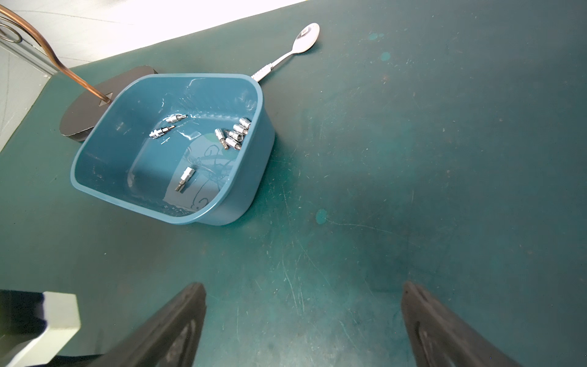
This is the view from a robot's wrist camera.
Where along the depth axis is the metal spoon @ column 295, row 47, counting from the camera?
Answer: The depth is 33.1 cm.
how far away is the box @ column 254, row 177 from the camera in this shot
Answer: It's roughly 23.1 cm from the lens.
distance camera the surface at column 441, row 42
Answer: It's 27.0 cm away.
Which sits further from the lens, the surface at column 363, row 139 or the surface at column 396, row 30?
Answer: The surface at column 396, row 30 is farther.
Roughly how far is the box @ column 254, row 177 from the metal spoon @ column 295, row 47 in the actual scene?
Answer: It comes to 22.4 cm.
